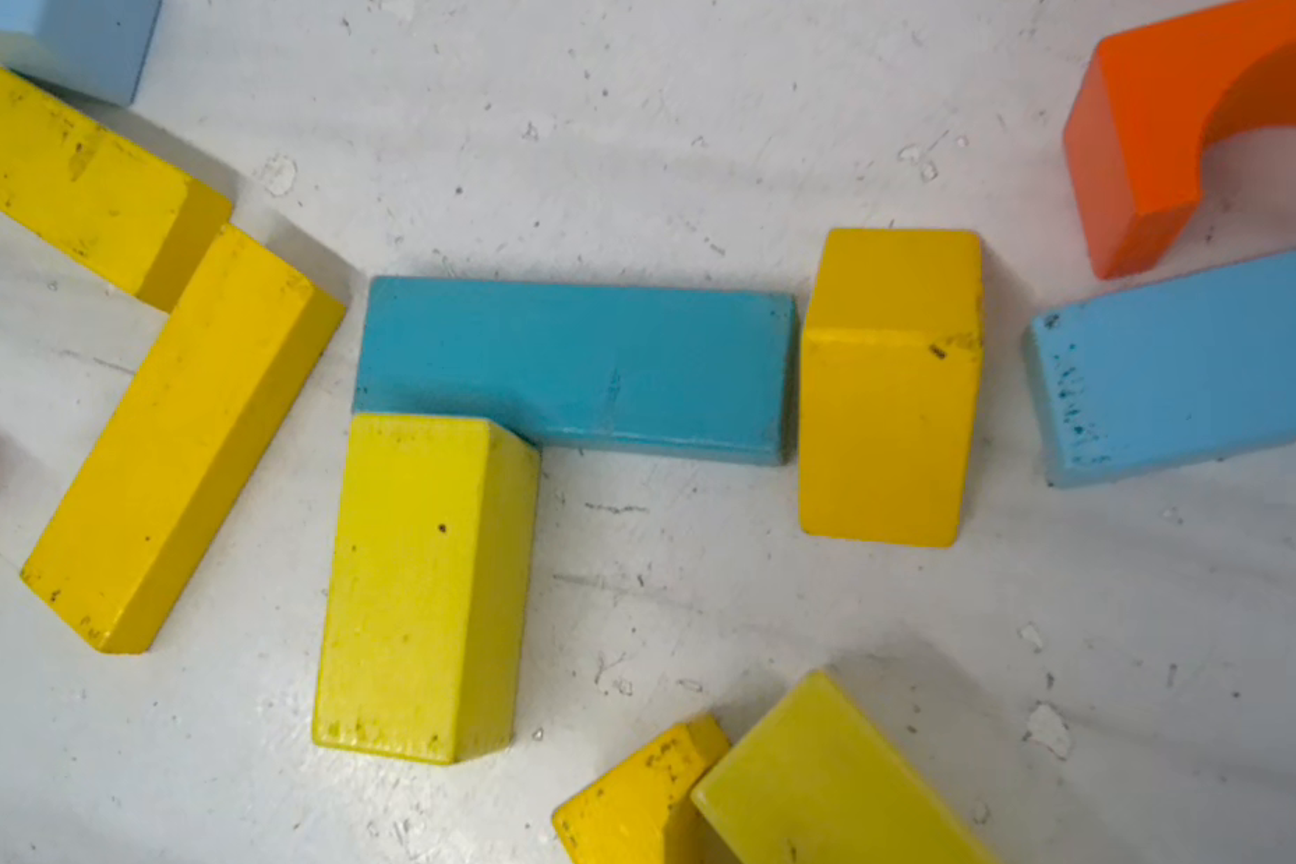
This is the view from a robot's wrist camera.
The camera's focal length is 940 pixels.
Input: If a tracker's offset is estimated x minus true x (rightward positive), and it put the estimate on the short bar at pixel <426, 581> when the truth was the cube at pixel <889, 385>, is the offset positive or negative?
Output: negative
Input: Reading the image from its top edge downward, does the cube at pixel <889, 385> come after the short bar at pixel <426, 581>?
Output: no
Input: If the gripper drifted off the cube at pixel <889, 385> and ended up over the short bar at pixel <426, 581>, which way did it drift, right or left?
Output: left
